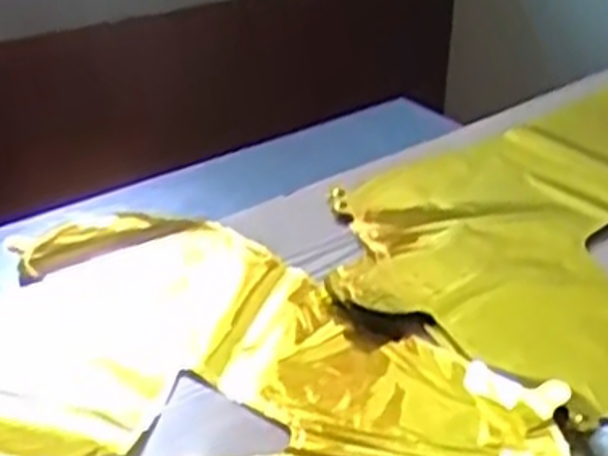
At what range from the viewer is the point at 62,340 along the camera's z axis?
0.614 m

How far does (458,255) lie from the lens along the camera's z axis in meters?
0.607

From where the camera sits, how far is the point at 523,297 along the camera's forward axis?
0.575 meters

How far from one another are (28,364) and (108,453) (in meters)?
0.185

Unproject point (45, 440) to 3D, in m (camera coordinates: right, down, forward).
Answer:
(-0.119, 0.099, 0.457)

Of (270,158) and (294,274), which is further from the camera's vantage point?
(270,158)

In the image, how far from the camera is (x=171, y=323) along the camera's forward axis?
643 mm

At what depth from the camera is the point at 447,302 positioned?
0.560 metres

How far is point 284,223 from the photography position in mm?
682

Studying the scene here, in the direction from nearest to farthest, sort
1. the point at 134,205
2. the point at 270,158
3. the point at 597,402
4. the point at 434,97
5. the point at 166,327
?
the point at 597,402
the point at 166,327
the point at 134,205
the point at 270,158
the point at 434,97

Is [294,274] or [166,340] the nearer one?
[294,274]

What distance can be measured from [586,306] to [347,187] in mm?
191

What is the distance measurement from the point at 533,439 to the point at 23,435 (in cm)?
24.0

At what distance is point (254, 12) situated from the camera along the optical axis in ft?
3.910

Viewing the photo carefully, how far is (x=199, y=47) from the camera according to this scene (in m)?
1.131

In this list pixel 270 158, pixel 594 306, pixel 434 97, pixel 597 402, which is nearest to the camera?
pixel 597 402

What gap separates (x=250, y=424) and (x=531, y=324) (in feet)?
0.586

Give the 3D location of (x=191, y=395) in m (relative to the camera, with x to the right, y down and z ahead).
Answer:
(-0.055, 0.082, 0.482)

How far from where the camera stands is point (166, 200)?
2.388 feet

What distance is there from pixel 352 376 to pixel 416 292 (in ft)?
0.262

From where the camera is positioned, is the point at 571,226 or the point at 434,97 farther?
the point at 434,97

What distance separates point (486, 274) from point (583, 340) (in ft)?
0.252

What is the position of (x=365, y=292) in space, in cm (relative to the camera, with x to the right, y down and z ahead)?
(3.6, 3.8, 57.2)
